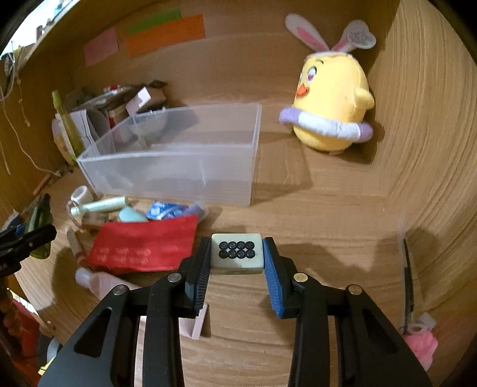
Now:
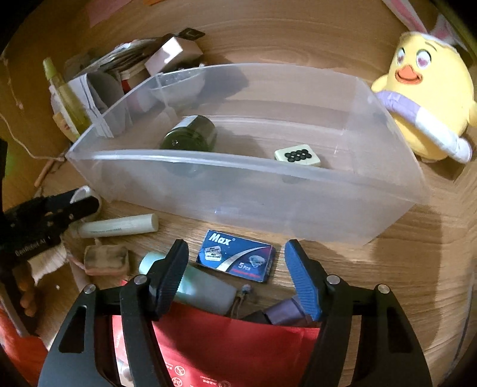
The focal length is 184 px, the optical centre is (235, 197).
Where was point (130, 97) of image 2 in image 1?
[114, 131]
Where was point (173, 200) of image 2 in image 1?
[137, 184]
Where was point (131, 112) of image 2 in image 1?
[115, 142]
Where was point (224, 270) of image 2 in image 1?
[160, 218]
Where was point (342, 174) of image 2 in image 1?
[198, 150]
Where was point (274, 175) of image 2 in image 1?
[173, 156]
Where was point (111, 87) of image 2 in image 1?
[101, 122]
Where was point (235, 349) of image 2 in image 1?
[152, 236]
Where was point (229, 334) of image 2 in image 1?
[151, 230]
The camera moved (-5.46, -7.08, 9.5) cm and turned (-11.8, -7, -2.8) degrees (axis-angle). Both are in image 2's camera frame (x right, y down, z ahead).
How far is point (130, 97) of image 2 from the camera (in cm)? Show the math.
In image 1: (114, 131)
Lens distortion: too large to triangulate
Estimated depth ≈ 16.5 cm
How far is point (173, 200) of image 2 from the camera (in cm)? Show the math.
In image 1: (137, 184)
Lens distortion: too large to triangulate
Estimated depth ≈ 12.8 cm
